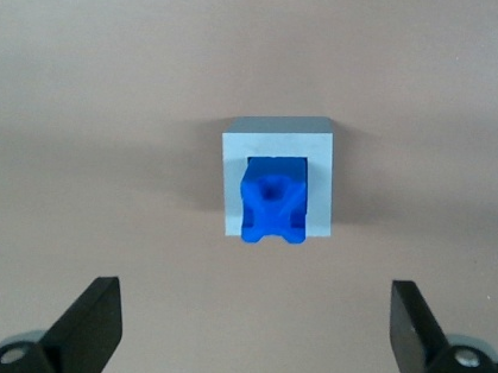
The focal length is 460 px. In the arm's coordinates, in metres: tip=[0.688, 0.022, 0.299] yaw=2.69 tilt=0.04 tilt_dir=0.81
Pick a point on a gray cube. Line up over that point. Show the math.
Gray cube: at (278, 144)
Spot straight below the gripper: (285, 141)
Offset right in the picture ≈ -0.006 m
Offset up in the picture ≈ -0.002 m
Picture right, in the arm's axes = (cos(yaw), sin(yaw)) = (cos(2.69), sin(2.69)) = (-0.900, 0.436)
Picture up, in the arm's axes = (-sin(yaw), cos(yaw)) = (-0.436, -0.900)
Move = offset right × picture right + offset up × picture up = -0.006 × (-0.900, 0.436) + (-0.002) × (-0.436, -0.900) = (0.006, -0.001) m
Target = tip + move = (0.688, 0.022) + (0.006, -0.001) = (0.694, 0.021) m
Distance to move = √(0.006² + (-0.001)²) = 0.006 m
Lined up before the move (within 0.02 m)? 0.006 < 0.02, so yes
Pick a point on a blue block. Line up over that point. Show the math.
Blue block: at (272, 202)
Spot straight below the gripper: (285, 141)
Offset right in the picture ≈ -0.007 m
Offset up in the picture ≈ -0.028 m
Picture right, in the arm's axes = (cos(yaw), sin(yaw)) = (cos(2.69), sin(2.69)) = (-0.900, 0.436)
Picture up, in the arm's axes = (-sin(yaw), cos(yaw)) = (-0.436, -0.900)
Move = offset right × picture right + offset up × picture up = -0.007 × (-0.900, 0.436) + (-0.028) × (-0.436, -0.900) = (0.019, 0.022) m
Target = tip + move = (0.688, 0.022) + (0.019, 0.022) = (0.707, 0.044) m
Distance to move = √(0.019² + 0.022²) = 0.029 m
Lined up before the move (within 0.02 m)? 0.029 ≥ 0.02, so no
